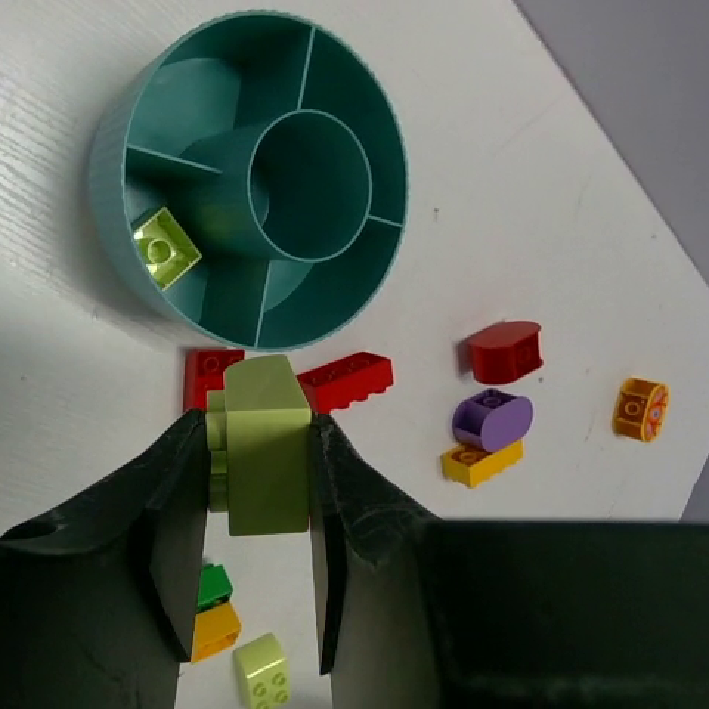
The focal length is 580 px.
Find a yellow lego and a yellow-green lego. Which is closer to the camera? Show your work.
Yellow lego: at (471, 466), depth ≈ 46.6 cm
Yellow-green lego: at (257, 660), depth ≈ 41.5 cm
Compare the depths: 41.5 < 46.6
Closer to the camera: yellow-green lego
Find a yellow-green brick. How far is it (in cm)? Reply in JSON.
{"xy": [268, 409], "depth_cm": 13.1}
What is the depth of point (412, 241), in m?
0.429
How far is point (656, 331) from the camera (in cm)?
62.5
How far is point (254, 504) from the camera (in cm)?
13.6
